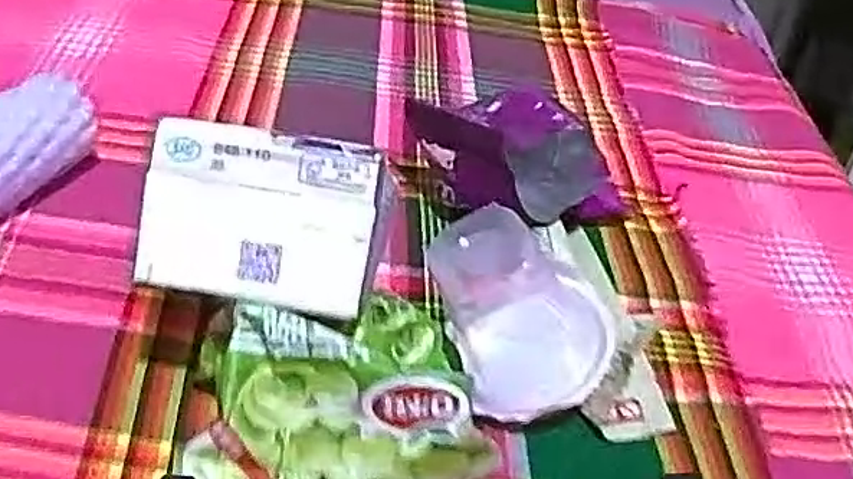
Seen from the wrist camera, is moving the white box at pixel (261,219) toward the purple wrapper a move to the right or to the left?
right
Which way across the photo must the green snack bag at pixel (354,413) be dragged so that it reaches the purple wrapper? Answer right or left.
right
Is the purple wrapper down or up from the green snack bag at pixel (354,413) as it appears in the image?
up
Is the white box at pixel (261,219) more than 1.8 centimetres wide? Yes or no?
Yes.
